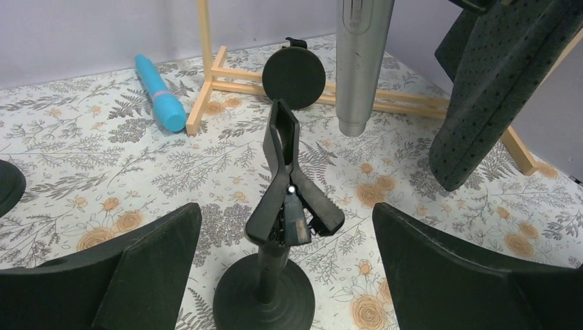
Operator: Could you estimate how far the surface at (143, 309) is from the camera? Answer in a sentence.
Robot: The camera is separated from the surface at (143, 309) by 0.089 m.
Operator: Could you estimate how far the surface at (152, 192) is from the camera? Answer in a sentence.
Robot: The camera is separated from the surface at (152, 192) by 0.400 m.
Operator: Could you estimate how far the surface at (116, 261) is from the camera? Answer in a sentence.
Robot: The camera is separated from the surface at (116, 261) by 0.076 m.
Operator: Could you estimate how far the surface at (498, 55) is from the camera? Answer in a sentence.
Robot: The camera is separated from the surface at (498, 55) by 0.404 m.
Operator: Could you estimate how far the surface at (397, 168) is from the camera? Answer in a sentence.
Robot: The camera is separated from the surface at (397, 168) by 0.494 m.
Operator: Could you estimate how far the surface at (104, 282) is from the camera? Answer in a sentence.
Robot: The camera is separated from the surface at (104, 282) by 0.071 m.
